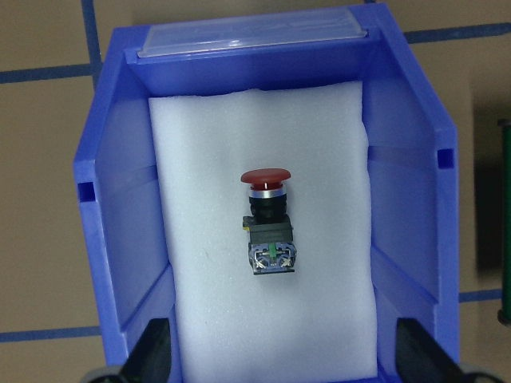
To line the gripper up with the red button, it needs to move 9 millimetres left.
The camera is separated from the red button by 267 millimetres.
